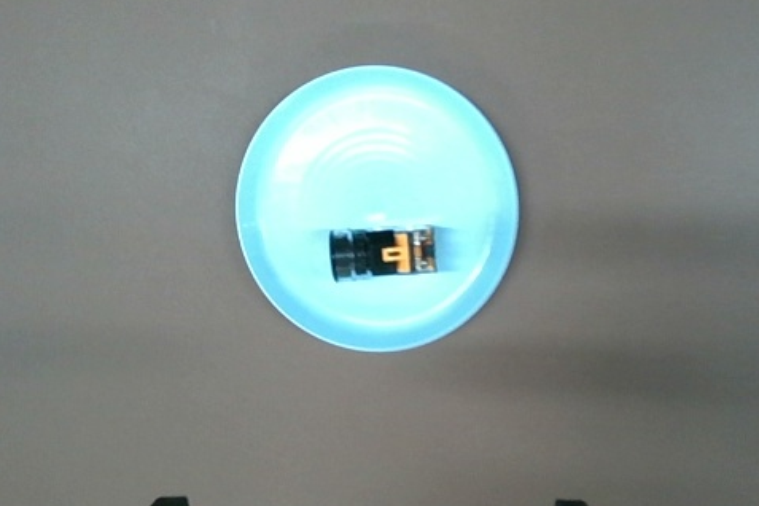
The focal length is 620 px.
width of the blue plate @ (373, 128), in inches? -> 7.3 inches
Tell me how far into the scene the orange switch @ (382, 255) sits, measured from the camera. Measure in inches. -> 15.3 inches
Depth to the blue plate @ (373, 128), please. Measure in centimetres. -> 40.1 centimetres
